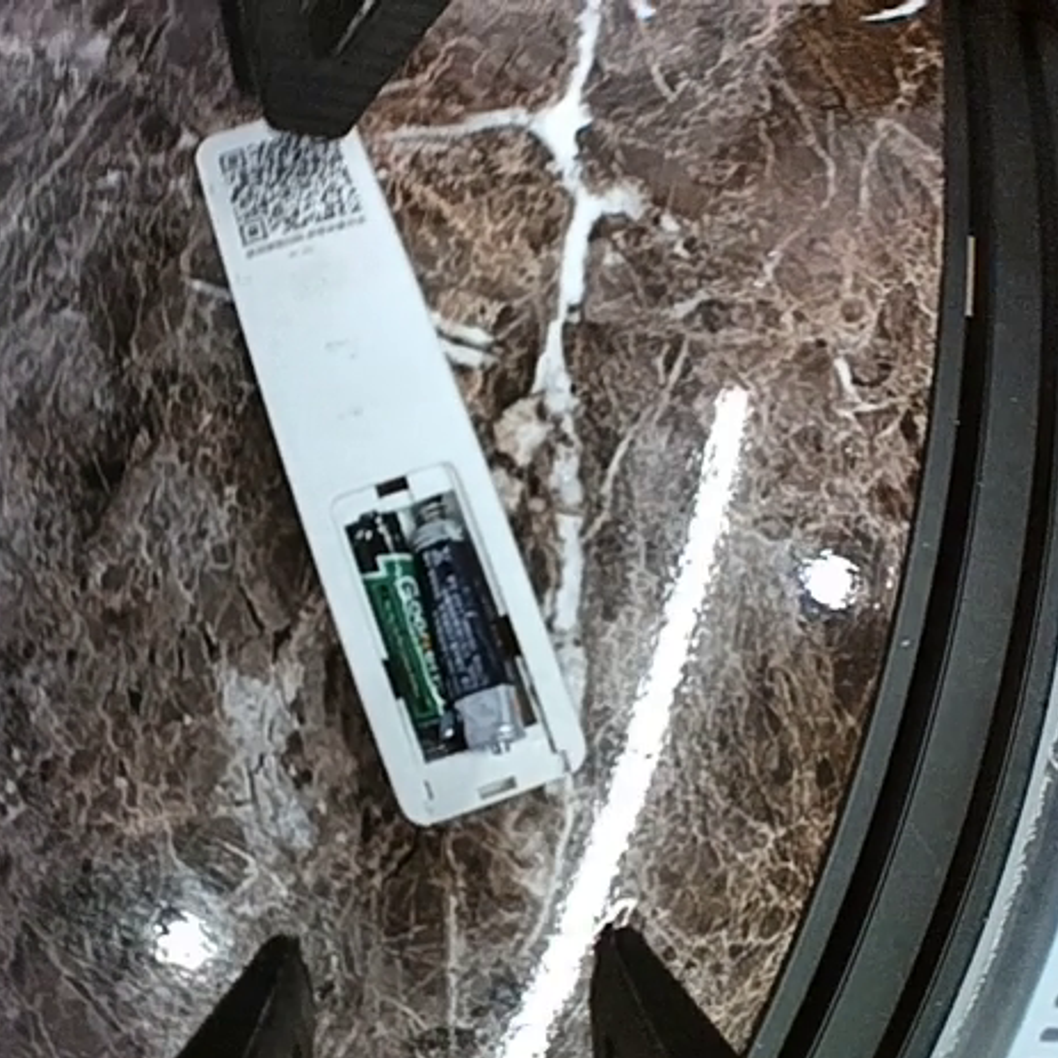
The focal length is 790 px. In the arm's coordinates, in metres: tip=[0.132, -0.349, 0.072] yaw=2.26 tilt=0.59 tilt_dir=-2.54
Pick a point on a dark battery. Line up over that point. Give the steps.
Dark battery: pixel (478, 675)
Where the gripper would land: (435, 865)
Offset right in the image: about 0.007 m
Offset up in the image: about 0.040 m
Image right, in the arm's axes = (cos(yaw), sin(yaw)) = (cos(2.26), sin(2.26)) = (-0.636, 0.772)
Image up, in the arm's axes = (-sin(yaw), cos(yaw)) = (-0.772, -0.636)
Move = offset right * image right + offset up * image up = 0.007 * (-0.636, 0.772) + 0.040 * (-0.772, -0.636) = (-0.035, -0.020) m
Target = tip + move = (0.132, -0.349) + (-0.035, -0.020) = (0.097, -0.369) m
Distance to move = sqrt((-0.035)^2 + (-0.020)^2) = 0.040 m
Lined up before moving (within 0.02 m)? 0.040 >= 0.02, so no
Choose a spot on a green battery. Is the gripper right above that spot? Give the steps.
Green battery: pixel (387, 560)
Where the gripper would land: (435, 865)
Offset right in the image: about -0.009 m
Offset up in the image: about 0.060 m
Image right, in the arm's axes = (cos(yaw), sin(yaw)) = (cos(2.26), sin(2.26)) = (-0.636, 0.772)
Image up, in the arm's axes = (-sin(yaw), cos(yaw)) = (-0.772, -0.636)
Move = offset right * image right + offset up * image up = -0.009 * (-0.636, 0.772) + 0.060 * (-0.772, -0.636) = (-0.041, -0.045) m
Target = tip + move = (0.132, -0.349) + (-0.041, -0.045) = (0.091, -0.394) m
Distance to move = sqrt((-0.041)^2 + (-0.045)^2) = 0.061 m
Lined up (within 0.02 m)? 0.061 >= 0.02, so no
